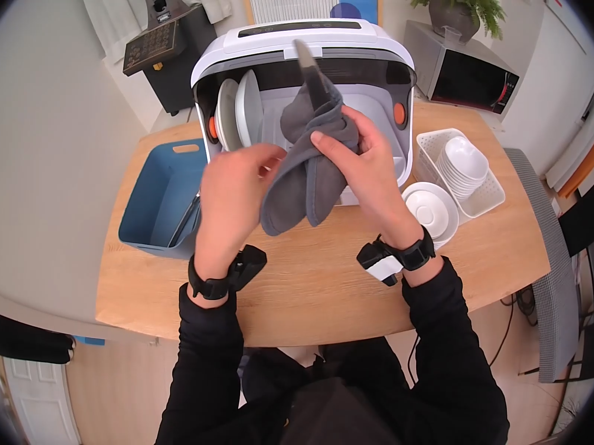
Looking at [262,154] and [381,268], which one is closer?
[262,154]

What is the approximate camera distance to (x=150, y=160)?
0.42 metres

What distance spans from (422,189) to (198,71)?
41.7 centimetres

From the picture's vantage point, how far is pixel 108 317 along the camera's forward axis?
36.9 centimetres

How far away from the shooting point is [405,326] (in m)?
0.33

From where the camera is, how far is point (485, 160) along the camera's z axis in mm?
322

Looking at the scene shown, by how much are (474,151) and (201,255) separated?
49.3cm

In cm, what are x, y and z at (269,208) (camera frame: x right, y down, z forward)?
(-2.6, -1.4, 22.0)

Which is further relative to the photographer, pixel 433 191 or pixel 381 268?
pixel 433 191

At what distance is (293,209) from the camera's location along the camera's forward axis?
0.24m

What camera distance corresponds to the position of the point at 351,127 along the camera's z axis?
213mm

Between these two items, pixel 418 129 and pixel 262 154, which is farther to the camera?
pixel 418 129

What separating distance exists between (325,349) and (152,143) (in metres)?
0.85

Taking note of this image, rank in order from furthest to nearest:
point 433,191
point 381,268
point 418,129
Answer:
1. point 418,129
2. point 433,191
3. point 381,268

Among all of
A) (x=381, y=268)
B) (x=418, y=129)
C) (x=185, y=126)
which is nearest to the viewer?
(x=381, y=268)

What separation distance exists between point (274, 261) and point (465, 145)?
43.5 centimetres

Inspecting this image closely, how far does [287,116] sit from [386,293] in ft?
1.03

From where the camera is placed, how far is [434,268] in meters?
0.26

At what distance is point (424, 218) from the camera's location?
34.3 cm

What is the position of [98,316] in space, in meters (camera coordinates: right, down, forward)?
(-0.497, 0.244, 0.372)

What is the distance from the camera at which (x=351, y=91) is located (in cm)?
50.3

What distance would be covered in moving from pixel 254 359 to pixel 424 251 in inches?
20.83

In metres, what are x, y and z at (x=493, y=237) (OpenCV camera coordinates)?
(0.441, 0.038, 0.367)
